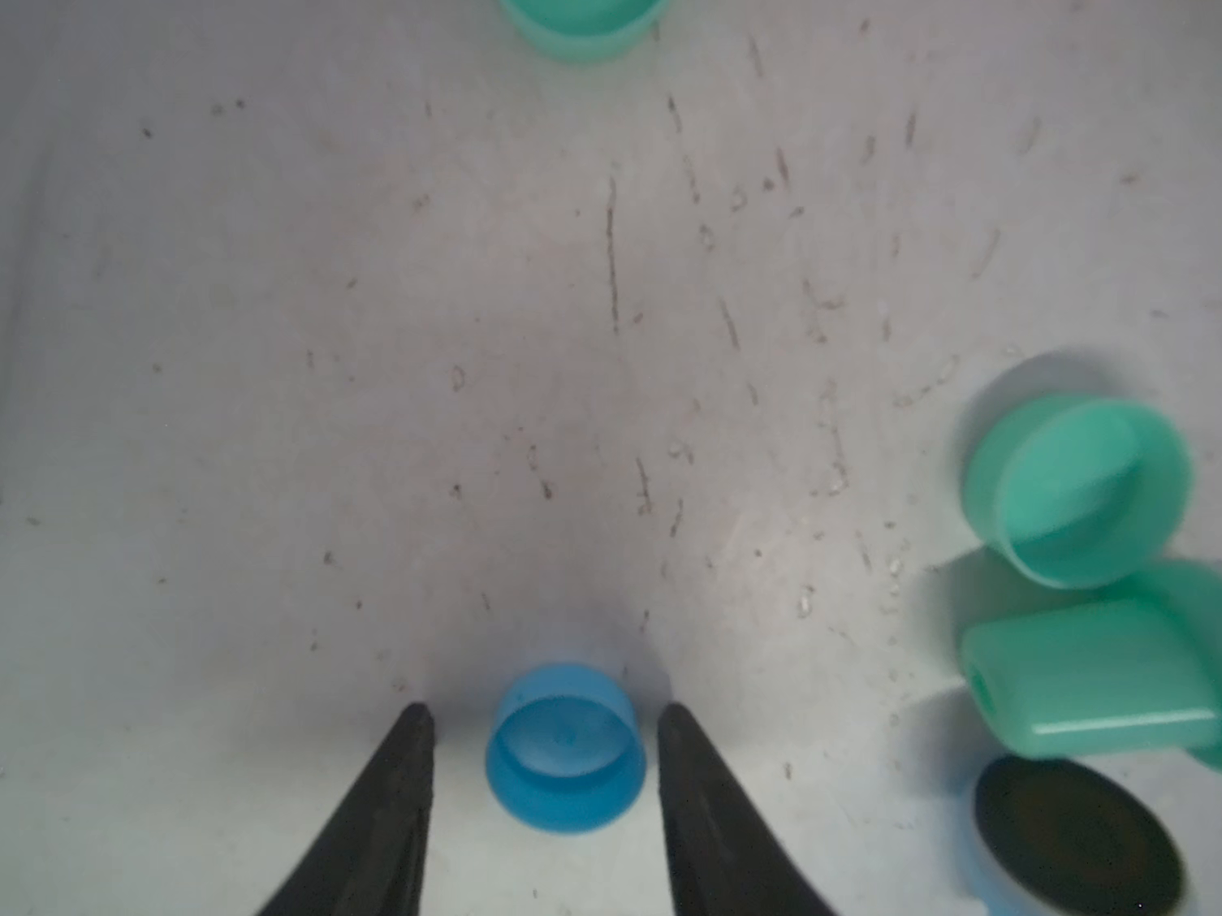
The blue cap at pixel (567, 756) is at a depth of 9.6 cm.
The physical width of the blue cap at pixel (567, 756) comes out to 2.7 cm.
